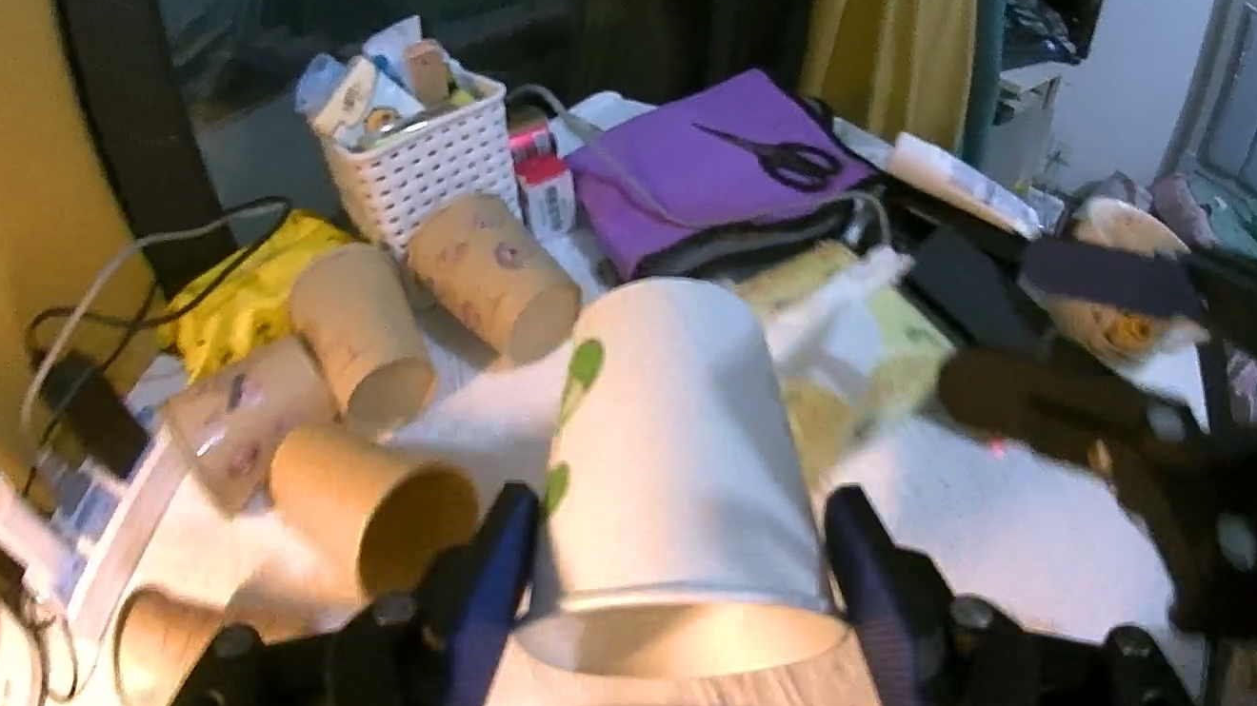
[request] If the camera were pointing due north, would the white cup at (684, 562) be west or east of the brown cup at (488, 270)?
[reply] east
[request] Would a hand coming straight in from the left edge of the frame pass the white cup at (684, 562)'s horizontal position before reaching the brown cup at (488, 270)'s?
[reply] no
